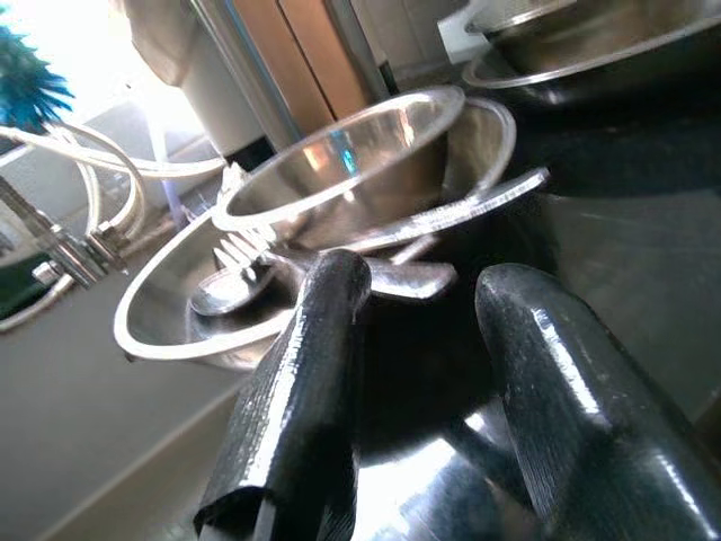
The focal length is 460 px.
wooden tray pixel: Not found.
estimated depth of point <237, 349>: 14.1 cm.
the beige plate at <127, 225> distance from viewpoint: No beige plate visible.
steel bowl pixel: <348, 159>
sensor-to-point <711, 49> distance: 17.7 cm.
